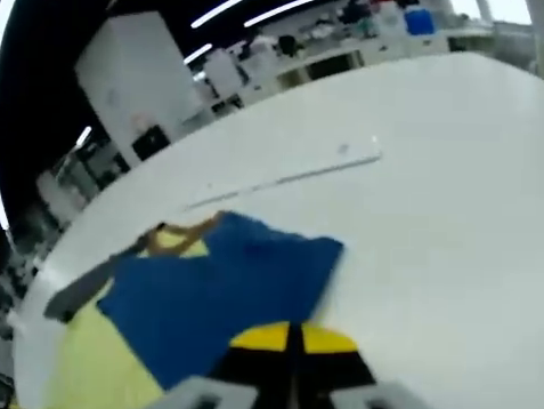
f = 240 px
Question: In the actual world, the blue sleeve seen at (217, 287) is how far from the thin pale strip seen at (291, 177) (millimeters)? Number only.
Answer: 151

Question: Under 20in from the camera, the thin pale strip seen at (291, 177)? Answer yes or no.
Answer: yes

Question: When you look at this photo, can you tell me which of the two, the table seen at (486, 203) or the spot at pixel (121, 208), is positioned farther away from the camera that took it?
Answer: spot at pixel (121, 208)

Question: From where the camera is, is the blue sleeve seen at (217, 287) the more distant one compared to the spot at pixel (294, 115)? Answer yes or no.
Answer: no

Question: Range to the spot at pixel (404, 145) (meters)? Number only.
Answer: 0.225

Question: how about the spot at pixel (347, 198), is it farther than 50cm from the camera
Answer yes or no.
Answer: no

